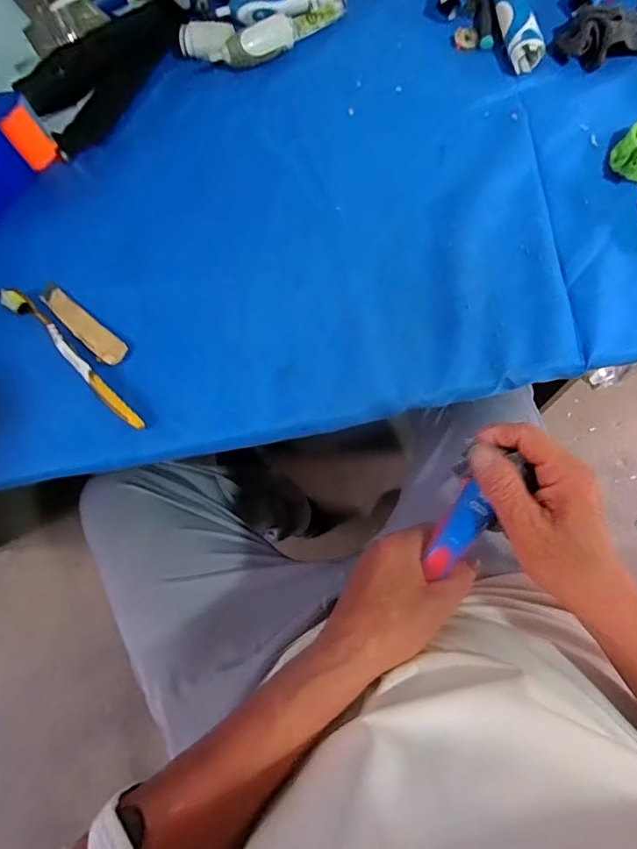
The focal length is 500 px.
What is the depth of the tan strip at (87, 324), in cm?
44.8
